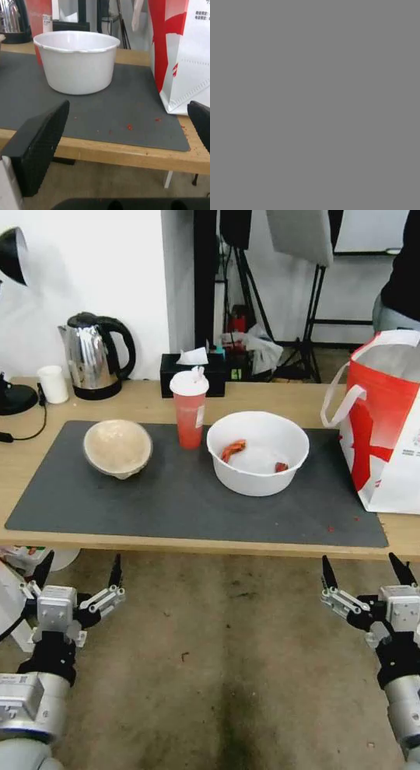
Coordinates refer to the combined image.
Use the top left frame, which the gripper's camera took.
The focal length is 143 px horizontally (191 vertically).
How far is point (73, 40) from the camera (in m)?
0.499
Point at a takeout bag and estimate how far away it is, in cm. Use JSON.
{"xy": [209, 55], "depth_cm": 27.2}
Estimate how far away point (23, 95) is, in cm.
34.9
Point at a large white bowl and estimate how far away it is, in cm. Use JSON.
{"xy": [76, 61], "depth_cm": 31.7}
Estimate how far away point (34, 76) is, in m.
0.442
